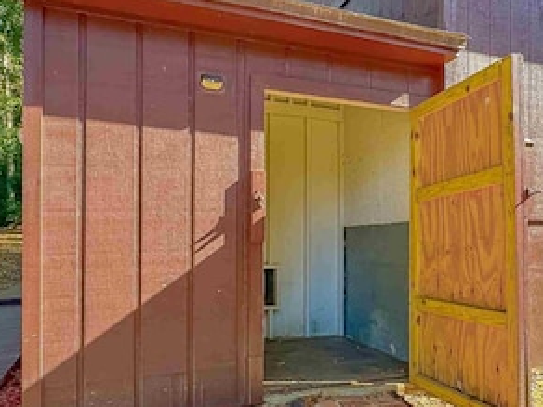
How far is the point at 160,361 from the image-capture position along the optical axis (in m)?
3.14

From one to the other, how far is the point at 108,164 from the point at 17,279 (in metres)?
6.98

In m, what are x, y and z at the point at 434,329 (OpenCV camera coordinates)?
(1.08, 0.83, 3.11)

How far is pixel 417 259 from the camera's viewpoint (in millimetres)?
3343

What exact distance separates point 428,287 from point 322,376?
1.21m

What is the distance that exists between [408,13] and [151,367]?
3.32m

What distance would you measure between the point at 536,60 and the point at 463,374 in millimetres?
2563

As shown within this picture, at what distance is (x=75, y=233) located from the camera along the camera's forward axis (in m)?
3.06

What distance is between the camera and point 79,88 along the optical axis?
3086 mm

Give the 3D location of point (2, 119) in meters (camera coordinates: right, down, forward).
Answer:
(-9.46, -3.03, 20.34)

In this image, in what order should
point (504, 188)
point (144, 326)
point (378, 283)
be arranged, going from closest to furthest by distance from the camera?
point (504, 188)
point (144, 326)
point (378, 283)

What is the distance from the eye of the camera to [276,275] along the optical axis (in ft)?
17.3

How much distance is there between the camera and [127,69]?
314 cm

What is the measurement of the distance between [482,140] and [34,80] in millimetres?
2499

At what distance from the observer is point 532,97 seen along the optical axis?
367cm

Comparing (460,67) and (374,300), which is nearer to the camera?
(460,67)

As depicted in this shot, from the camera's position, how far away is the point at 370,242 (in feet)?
15.5

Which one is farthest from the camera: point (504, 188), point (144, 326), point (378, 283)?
point (378, 283)

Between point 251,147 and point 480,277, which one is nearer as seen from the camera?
point 480,277

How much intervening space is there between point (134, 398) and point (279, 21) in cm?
241

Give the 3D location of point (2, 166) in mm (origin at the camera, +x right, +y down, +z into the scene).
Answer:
(-9613, -1352, 20643)

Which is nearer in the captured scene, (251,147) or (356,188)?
(251,147)

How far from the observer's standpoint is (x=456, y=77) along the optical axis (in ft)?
11.7
